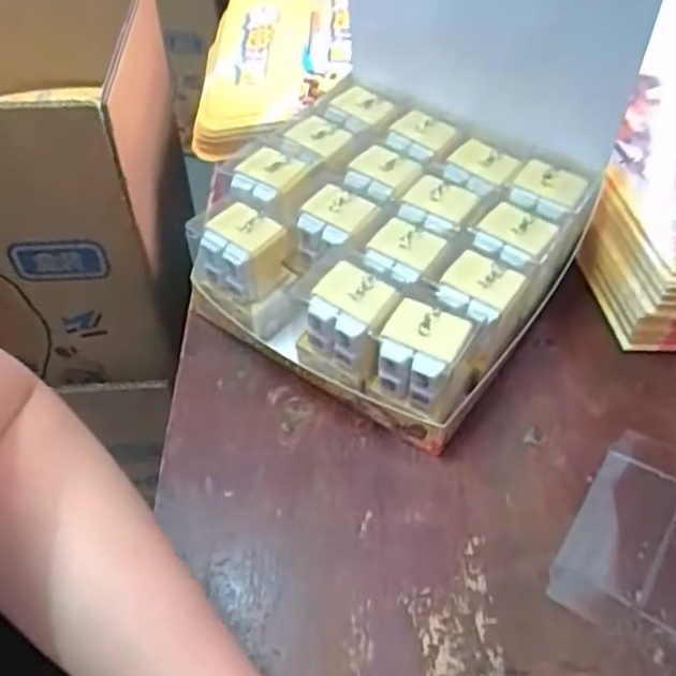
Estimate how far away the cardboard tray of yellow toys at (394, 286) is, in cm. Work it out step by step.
Opposite edges: (220, 166), (517, 345)
Actual span: about 23.4 cm
Apparent span = sqrt((517 - 220)^2 + (345 - 166)^2) = 347 px
Focal length: about 720 px
Depth = focal length * actual span / apparent span = 720 * 23.4 / 347 = 48.6 cm
